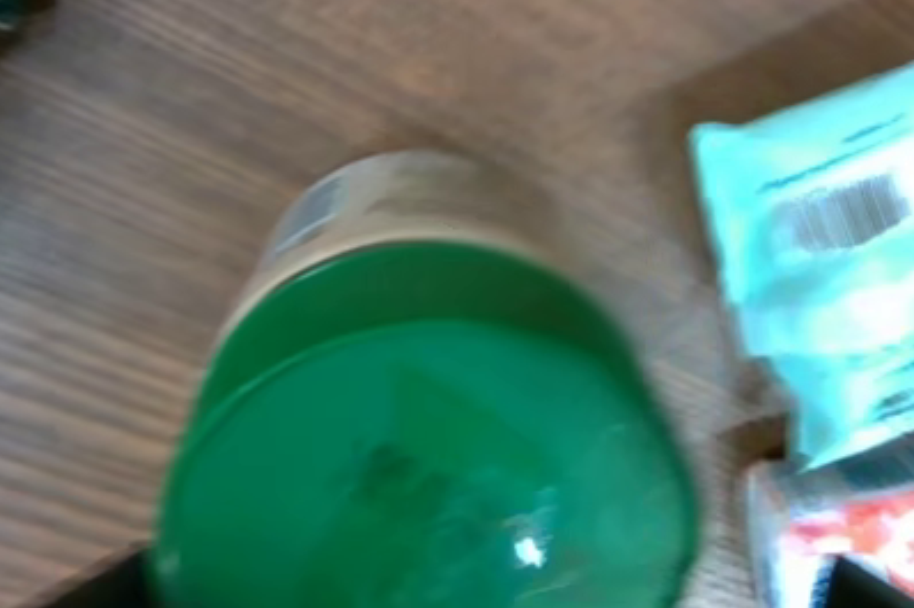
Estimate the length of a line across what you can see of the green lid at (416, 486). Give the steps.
Physical span ~ 5.6 cm
Edges: (168, 486), (690, 486)
Span in pixels = 690 - 168 = 522 px
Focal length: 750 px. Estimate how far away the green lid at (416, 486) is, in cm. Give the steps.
Distance = focal length * physical span / span in pixels = 750 * 5.6 / 522 = 8.0 cm
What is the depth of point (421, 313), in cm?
7.4
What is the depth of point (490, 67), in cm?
14.5
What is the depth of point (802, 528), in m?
0.173
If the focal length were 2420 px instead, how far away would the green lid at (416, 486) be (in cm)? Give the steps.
Distance = focal length * physical span / span in pixels = 2420 * 5.6 / 522 = 26.0 cm
